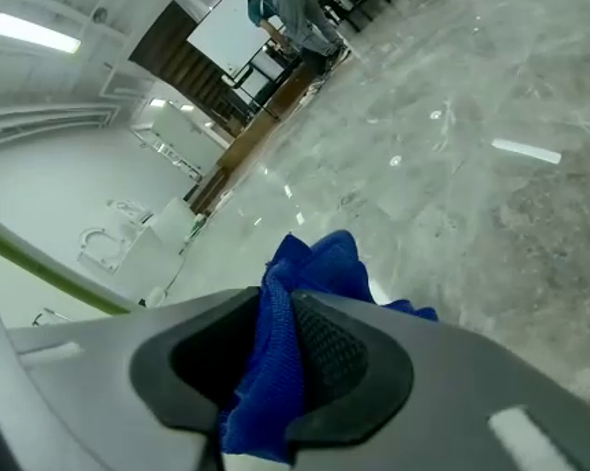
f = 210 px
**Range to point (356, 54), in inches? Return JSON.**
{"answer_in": 45.8}

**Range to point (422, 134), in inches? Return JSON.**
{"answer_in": 11.7}

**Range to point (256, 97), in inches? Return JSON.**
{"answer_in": 122.7}

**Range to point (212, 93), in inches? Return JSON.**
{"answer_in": 153.8}

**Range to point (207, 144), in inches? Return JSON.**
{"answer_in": 172.2}

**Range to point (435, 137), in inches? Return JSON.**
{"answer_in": 10.6}

